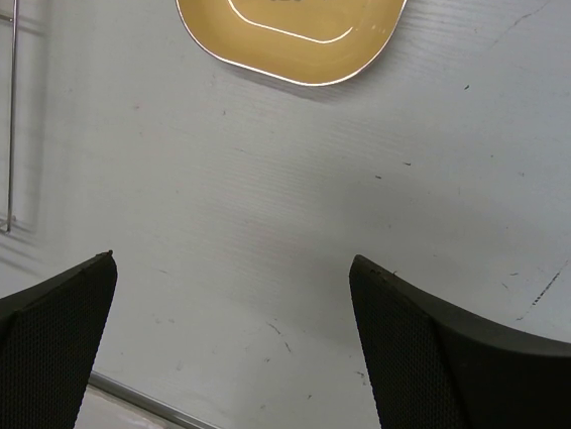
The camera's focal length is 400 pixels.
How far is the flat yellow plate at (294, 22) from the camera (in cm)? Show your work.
Actual size: about 13.0 cm
Edges: (186, 28), (394, 28)
Apparent size = 394 - 186 = 208 px
Distance = focal length * actual size / apparent size = 400 * 13.0 / 208 = 25.0 cm
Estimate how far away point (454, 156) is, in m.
0.27
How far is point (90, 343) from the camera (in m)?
0.12
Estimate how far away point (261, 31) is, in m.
0.28
